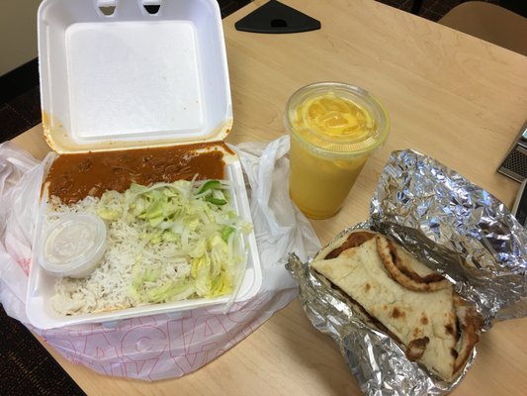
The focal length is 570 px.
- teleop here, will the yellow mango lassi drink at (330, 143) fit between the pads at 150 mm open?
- yes
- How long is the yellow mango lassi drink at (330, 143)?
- 133 mm
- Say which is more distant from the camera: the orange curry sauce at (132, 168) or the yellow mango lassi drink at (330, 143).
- the orange curry sauce
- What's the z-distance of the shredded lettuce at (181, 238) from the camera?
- 591 mm
